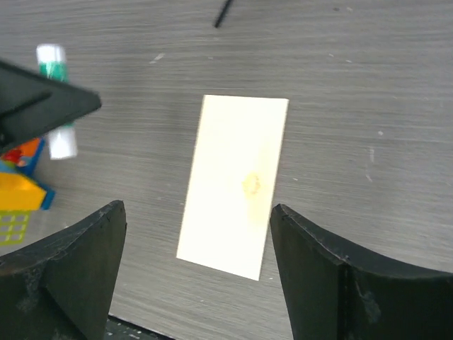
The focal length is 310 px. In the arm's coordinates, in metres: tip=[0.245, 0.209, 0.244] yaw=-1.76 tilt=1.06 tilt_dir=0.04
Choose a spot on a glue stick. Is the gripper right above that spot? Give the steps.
Glue stick: pixel (49, 52)
Where the gripper would land: (272, 214)
Offset right in the image ≈ -0.122 m
Offset up in the image ≈ 0.115 m
Image right, in the arm's axes = (cos(yaw), sin(yaw)) = (cos(-1.76), sin(-1.76)) = (-0.188, -0.982)
Image up, in the arm's axes = (-sin(yaw), cos(yaw)) = (0.982, -0.188)
Move = offset right * image right + offset up * image up = -0.122 * (-0.188, -0.982) + 0.115 * (0.982, -0.188) = (0.136, 0.098) m
Goal = tip + move = (0.245, 0.209) + (0.136, 0.098) = (0.381, 0.307) m
Distance to move = sqrt(0.136^2 + 0.098^2) = 0.168 m
Lined up (within 0.02 m)? 0.168 >= 0.02, so no
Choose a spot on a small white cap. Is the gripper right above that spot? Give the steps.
Small white cap: pixel (62, 136)
Where the gripper would land: (272, 214)
Offset right in the image ≈ -0.123 m
Offset up in the image ≈ 0.058 m
Image right, in the arm's axes = (cos(yaw), sin(yaw)) = (cos(-1.76), sin(-1.76)) = (-0.188, -0.982)
Image up, in the arm's axes = (-sin(yaw), cos(yaw)) = (0.982, -0.188)
Move = offset right * image right + offset up * image up = -0.123 * (-0.188, -0.982) + 0.058 * (0.982, -0.188) = (0.080, 0.110) m
Goal = tip + move = (0.245, 0.209) + (0.080, 0.110) = (0.325, 0.319) m
Distance to move = sqrt(0.080^2 + 0.110^2) = 0.136 m
Lined up (within 0.02 m)? 0.136 >= 0.02, so no
